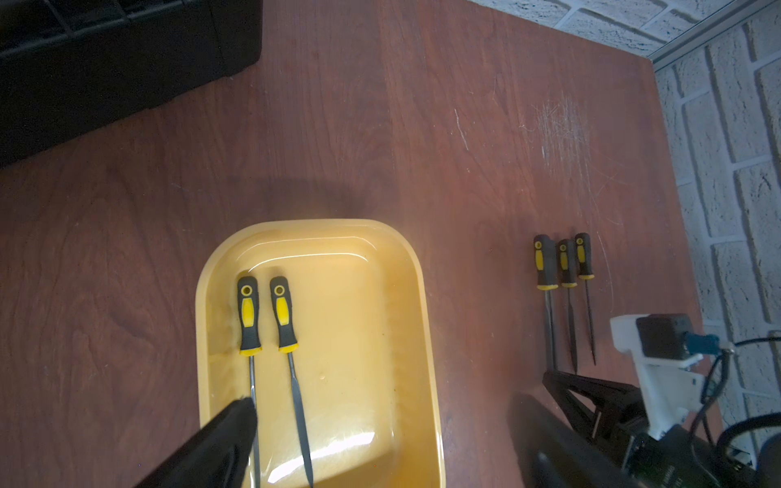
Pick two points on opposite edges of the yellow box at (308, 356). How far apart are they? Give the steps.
Physical span ~ 16.8 cm
Endpoints: (197, 361), (431, 351)
Span in pixels = sqrt((431 - 197)**2 + (361 - 351)**2) = 234 px
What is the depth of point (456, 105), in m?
0.363
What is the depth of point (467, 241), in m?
0.339
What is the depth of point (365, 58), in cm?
32.3
